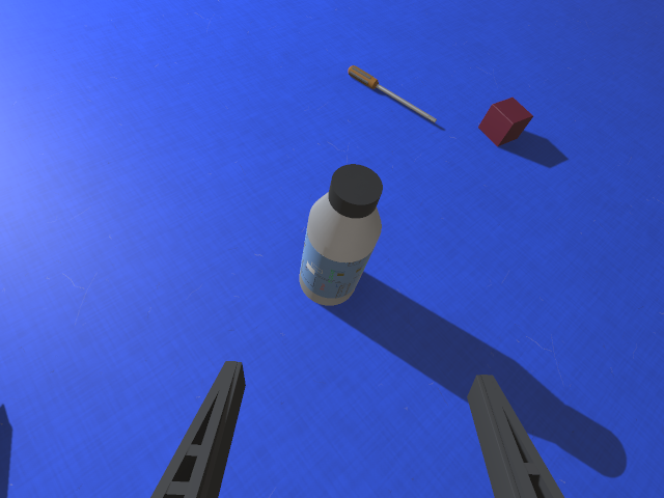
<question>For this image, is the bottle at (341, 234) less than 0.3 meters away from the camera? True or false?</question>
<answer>true</answer>
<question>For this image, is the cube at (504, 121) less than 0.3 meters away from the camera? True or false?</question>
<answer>false</answer>
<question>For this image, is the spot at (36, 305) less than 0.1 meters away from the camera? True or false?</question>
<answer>false</answer>
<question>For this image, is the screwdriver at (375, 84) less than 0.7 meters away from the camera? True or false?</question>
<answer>true</answer>
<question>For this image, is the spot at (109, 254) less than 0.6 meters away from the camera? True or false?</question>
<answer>true</answer>
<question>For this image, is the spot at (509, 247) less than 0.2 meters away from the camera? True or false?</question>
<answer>false</answer>
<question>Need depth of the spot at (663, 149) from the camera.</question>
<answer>approx. 0.486 meters</answer>
